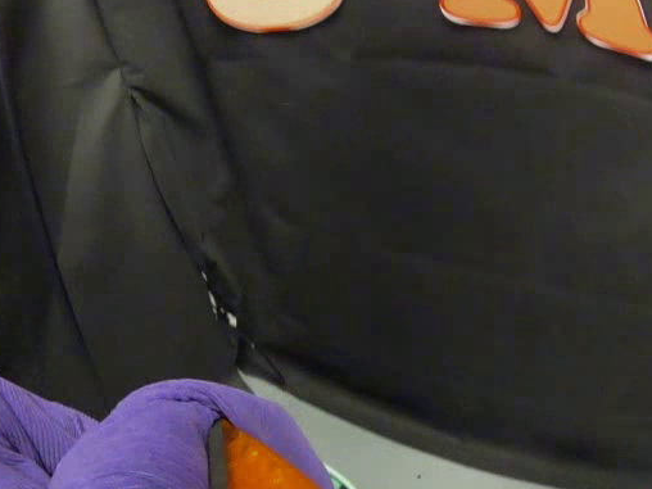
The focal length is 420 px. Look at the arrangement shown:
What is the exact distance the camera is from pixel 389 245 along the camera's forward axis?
749mm

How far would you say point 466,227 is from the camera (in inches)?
26.39

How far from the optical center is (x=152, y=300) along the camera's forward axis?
2.859 ft

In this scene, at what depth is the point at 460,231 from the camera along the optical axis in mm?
678

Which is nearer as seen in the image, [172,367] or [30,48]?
[30,48]

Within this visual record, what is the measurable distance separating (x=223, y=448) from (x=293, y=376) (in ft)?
3.245

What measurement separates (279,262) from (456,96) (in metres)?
0.523

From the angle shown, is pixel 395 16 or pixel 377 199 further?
pixel 377 199

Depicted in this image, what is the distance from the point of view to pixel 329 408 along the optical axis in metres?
1.045

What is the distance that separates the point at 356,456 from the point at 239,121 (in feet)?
3.121

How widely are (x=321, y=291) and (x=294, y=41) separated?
55.6 centimetres

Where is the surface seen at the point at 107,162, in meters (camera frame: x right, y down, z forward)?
(-0.427, -0.194, 0.719)

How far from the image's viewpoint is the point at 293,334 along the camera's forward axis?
3.197 ft

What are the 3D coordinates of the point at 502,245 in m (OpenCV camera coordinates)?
(0.307, 0.001, 0.659)

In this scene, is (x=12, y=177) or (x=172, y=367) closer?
(x=12, y=177)

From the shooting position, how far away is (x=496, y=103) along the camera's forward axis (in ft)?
1.795

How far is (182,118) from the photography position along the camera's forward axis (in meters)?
0.749
